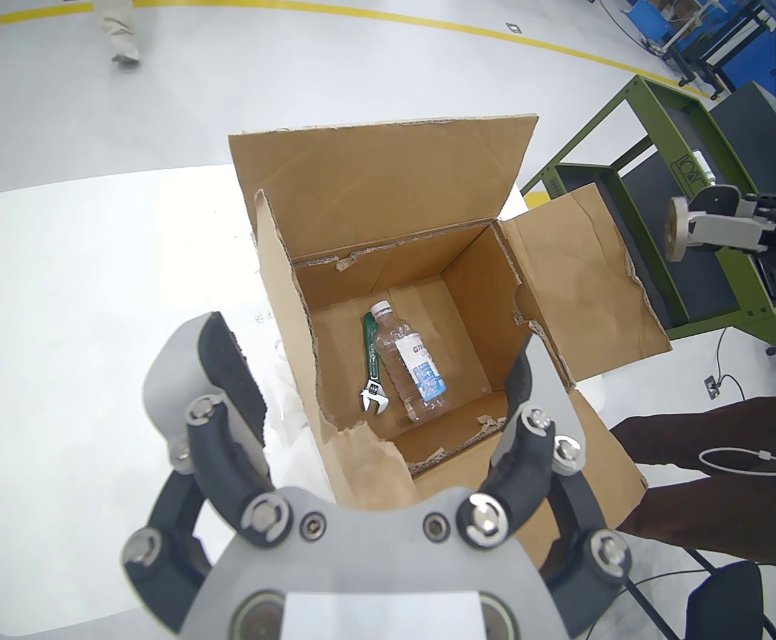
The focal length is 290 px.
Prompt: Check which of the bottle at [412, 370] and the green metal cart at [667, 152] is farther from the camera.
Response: The green metal cart.

